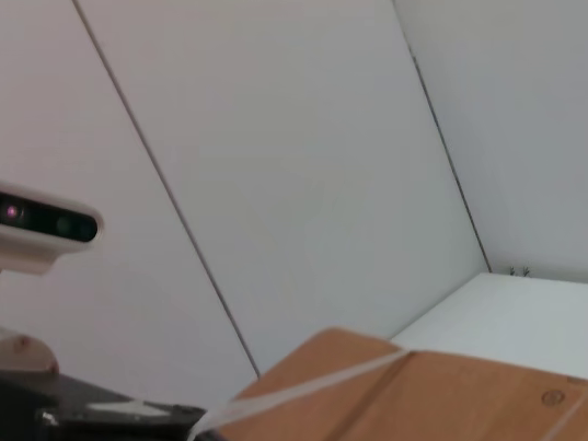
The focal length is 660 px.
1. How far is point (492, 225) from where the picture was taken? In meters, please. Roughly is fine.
approx. 1.03 m
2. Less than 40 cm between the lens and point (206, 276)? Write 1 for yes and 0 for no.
0
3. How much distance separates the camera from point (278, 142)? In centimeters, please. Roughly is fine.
approx. 91 cm
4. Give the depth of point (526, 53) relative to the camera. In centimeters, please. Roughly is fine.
approx. 82 cm
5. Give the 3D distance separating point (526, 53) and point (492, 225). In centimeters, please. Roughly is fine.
approx. 30 cm
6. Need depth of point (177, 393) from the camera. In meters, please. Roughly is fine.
approx. 0.86 m
